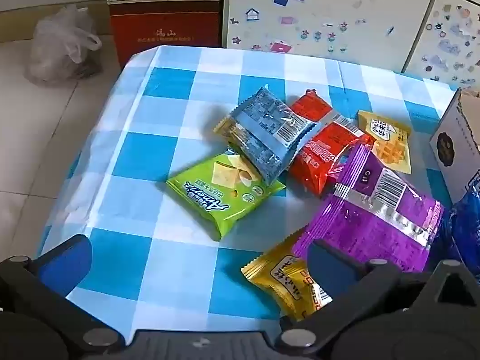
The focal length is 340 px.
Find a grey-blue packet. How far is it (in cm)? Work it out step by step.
Position in the image: (264, 131)
Opposite edges: (244, 156), (289, 107)
Span in the image = sqrt((289 - 244)^2 + (156 - 107)^2) = 67 px
Actual span: about 5.8 cm
Depth = focal length * actual span / span in the image = 340 * 5.8 / 67 = 29.4 cm
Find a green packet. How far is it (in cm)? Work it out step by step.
Position in the image: (215, 195)
Opposite edges: (204, 159), (248, 213)
Span in the image = sqrt((248 - 204)^2 + (213 - 159)^2) = 70 px
Actual span: about 6.2 cm
Depth = focal length * actual span / span in the image = 340 * 6.2 / 70 = 30.1 cm
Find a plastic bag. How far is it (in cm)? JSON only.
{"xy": [61, 46], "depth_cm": 69.5}
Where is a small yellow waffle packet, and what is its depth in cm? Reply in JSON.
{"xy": [387, 141], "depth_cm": 31.0}
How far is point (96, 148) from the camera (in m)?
0.329
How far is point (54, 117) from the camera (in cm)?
73.9
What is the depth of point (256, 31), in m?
0.401
